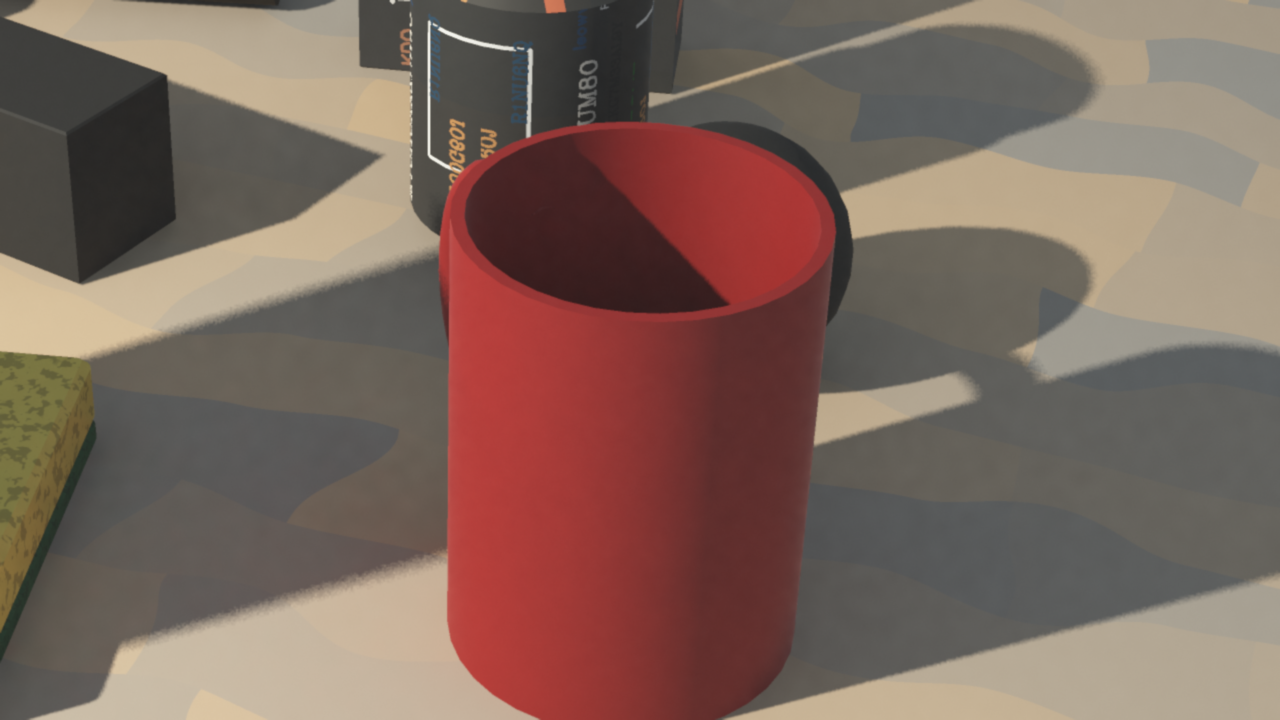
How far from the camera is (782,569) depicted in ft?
1.891

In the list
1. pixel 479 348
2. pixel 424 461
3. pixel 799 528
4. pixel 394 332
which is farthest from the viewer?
pixel 394 332

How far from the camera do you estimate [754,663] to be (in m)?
0.583

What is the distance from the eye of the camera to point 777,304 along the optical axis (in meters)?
0.527

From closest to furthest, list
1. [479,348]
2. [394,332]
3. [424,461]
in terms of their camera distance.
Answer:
[479,348]
[424,461]
[394,332]

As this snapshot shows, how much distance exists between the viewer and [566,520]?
0.548 m

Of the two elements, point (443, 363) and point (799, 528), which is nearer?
point (799, 528)

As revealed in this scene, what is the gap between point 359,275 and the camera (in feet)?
2.391

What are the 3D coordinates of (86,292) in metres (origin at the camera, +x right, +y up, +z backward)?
(-0.151, 0.018, -0.715)

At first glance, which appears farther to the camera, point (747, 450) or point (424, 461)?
point (424, 461)

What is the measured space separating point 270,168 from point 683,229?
218 millimetres

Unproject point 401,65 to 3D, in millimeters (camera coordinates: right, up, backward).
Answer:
(-75, 93, -827)

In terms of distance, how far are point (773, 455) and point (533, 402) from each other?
5.3cm

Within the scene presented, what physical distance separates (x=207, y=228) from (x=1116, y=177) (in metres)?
0.272

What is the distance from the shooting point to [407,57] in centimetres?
82.5

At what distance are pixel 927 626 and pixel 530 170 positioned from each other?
14.3 cm

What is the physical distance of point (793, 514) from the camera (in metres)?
0.571

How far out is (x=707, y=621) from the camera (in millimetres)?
565

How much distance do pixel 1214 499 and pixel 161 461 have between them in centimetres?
26.4

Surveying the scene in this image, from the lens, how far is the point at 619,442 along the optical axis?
21.01 inches

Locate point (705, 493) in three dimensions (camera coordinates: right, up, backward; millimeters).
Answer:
(14, -28, -545)

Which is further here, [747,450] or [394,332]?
[394,332]
